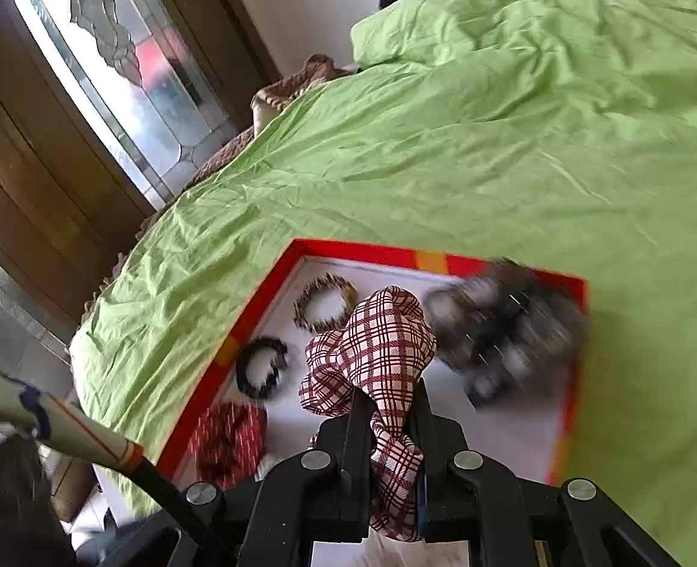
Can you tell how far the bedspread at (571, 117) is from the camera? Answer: The bedspread at (571, 117) sits about 37.7 cm away.
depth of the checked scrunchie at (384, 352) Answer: I'd estimate 10.2 cm.
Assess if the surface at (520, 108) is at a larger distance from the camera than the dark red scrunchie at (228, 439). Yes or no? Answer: yes
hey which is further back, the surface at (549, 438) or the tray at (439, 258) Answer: The tray at (439, 258) is more distant.
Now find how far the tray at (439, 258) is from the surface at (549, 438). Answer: approx 15.9 cm
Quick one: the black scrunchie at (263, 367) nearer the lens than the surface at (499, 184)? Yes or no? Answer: yes
